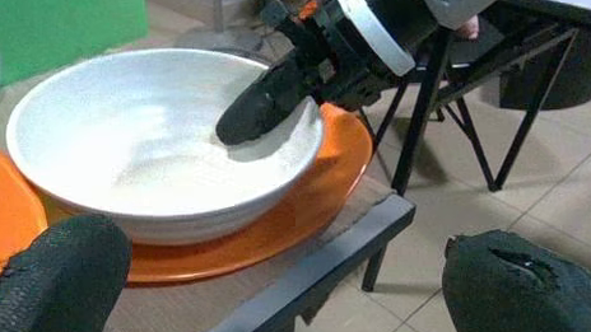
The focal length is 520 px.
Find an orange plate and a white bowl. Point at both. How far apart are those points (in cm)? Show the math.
Orange plate: pixel (317, 199), depth ~ 33.0 cm
White bowl: pixel (113, 136), depth ~ 34.1 cm
Difference in the image plane ~ 13.8 cm
Depth difference = 34.1 - 33.0 = 1.1 cm
Total distance = sqrt(difference in the image plane**2 + depth difference**2) = sqrt(13.8**2 + 1.1**2) = 13.8 cm
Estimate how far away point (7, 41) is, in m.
0.456
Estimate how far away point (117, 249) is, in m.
0.091
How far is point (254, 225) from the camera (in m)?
0.321
